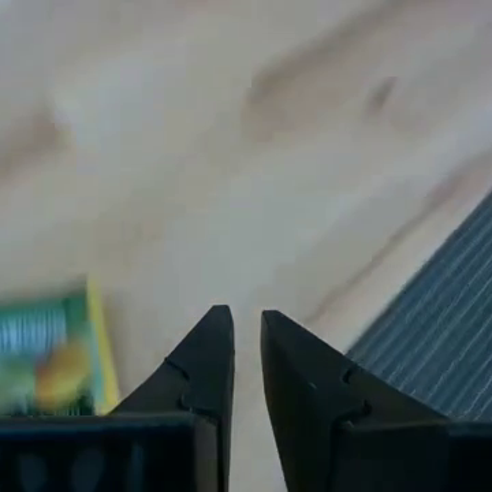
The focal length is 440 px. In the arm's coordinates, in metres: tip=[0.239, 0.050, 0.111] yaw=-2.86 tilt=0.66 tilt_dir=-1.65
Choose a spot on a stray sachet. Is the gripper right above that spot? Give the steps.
Stray sachet: pixel (26, 340)
Spot straight below the gripper: (172, 348)
Error right in the image: about -0.066 m
Error up in the image: about 0.002 m
Image right, in the arm's axes = (cos(yaw), sin(yaw)) = (cos(-2.86), sin(-2.86)) = (-0.961, -0.278)
Image up, in the arm's axes = (-sin(yaw), cos(yaw)) = (0.278, -0.961)
Move = error right * image right + error up * image up = -0.066 * (-0.961, -0.278) + 0.002 * (0.278, -0.961) = (0.064, 0.016) m
New position = tip + move = (0.239, 0.050) + (0.064, 0.016) = (0.303, 0.066) m
Length of the move = sqrt(0.064^2 + 0.016^2) = 0.066 m
Lined up (within 0.02 m)? 0.066 >= 0.02, so no
